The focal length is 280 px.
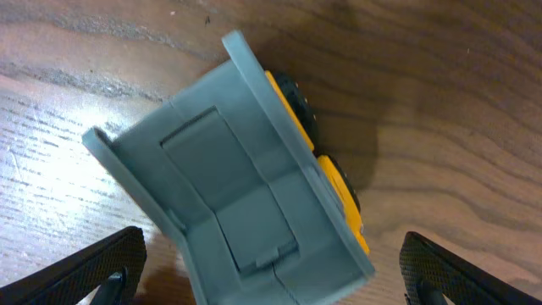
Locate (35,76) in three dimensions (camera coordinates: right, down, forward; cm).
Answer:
(-10.4, -3.3, 12.1)

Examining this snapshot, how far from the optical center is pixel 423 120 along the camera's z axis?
0.143 m

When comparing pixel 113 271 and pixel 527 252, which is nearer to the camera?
pixel 113 271

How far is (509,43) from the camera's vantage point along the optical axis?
13.4 cm

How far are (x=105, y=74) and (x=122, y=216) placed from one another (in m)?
0.074

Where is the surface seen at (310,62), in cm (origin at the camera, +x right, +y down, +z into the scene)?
(2.0, -4.2, 12.9)

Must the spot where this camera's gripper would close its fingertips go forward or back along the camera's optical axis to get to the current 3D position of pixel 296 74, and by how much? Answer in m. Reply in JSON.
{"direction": "forward", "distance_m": 0.036}

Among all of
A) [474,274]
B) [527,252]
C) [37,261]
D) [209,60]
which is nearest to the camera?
[474,274]

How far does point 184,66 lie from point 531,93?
17.8cm

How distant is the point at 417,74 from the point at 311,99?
54 millimetres

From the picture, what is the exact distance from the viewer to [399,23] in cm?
12.6

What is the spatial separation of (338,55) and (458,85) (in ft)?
0.215

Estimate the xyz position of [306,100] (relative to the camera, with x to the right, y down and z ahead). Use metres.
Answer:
(0.019, -0.025, 0.135)

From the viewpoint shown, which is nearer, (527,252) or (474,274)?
(474,274)

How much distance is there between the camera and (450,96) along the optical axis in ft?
0.459

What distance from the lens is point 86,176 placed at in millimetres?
138

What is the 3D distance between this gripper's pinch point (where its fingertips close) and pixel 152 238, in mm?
88

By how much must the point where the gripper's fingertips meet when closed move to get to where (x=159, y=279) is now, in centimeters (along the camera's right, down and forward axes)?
(-6.4, 4.1, 6.7)

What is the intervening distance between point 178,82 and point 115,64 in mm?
28

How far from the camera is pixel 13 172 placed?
0.440 feet

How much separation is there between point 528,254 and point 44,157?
11.48 inches

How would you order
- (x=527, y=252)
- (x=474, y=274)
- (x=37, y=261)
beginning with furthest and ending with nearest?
1. (x=527, y=252)
2. (x=37, y=261)
3. (x=474, y=274)

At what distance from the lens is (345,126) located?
141 millimetres

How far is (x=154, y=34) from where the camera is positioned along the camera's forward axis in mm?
120

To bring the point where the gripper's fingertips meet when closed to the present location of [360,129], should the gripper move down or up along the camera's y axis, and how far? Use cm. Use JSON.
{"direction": "up", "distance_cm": 4.6}

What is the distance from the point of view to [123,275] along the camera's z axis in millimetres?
84

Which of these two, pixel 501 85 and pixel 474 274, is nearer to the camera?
pixel 474 274
